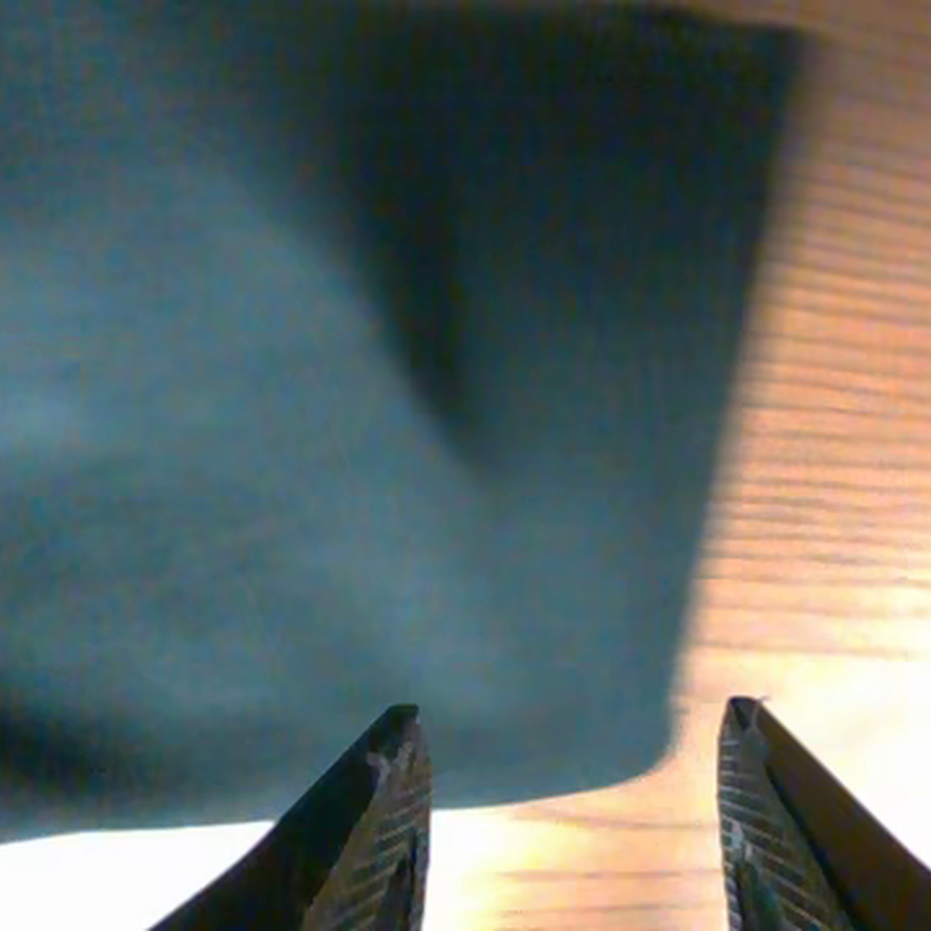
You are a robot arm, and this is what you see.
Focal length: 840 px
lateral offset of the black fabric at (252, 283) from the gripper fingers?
5.2 centimetres to the left
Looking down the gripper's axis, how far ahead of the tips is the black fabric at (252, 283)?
6.4 centimetres
